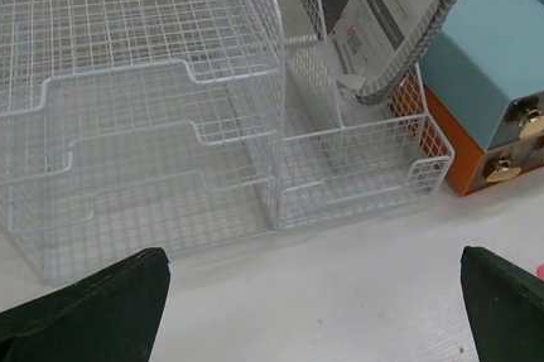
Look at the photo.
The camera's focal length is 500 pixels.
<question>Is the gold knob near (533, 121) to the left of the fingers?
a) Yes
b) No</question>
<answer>b) No</answer>
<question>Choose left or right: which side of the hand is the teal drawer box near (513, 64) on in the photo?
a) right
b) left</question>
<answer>a) right</answer>
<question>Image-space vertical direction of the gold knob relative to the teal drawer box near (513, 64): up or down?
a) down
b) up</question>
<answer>a) down</answer>
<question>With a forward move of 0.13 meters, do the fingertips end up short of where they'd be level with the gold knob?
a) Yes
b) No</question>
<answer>a) Yes</answer>
